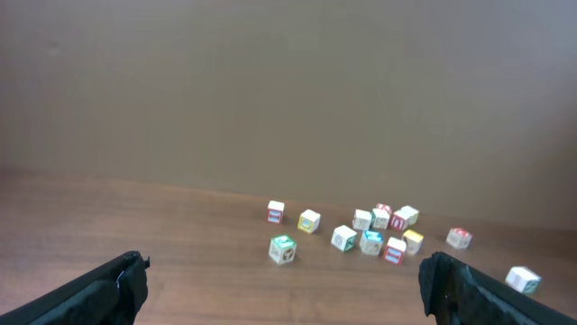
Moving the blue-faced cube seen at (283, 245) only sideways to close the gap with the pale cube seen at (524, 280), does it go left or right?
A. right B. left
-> A.
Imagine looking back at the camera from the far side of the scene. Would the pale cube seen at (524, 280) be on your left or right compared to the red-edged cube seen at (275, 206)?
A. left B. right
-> A.
